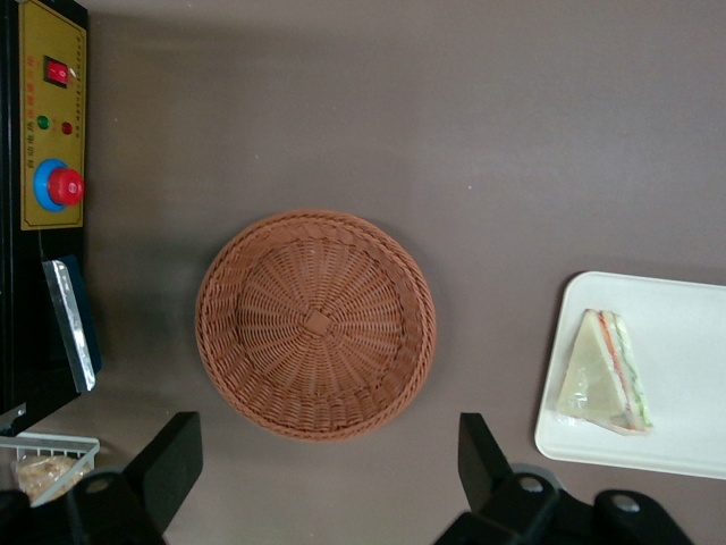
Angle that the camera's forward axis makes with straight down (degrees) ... 11 deg
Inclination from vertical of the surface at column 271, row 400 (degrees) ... 36 deg
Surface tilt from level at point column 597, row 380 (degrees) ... 76 deg
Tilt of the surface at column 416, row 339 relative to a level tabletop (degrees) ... 61 deg
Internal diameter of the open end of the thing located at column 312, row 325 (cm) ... 27.3 centimetres
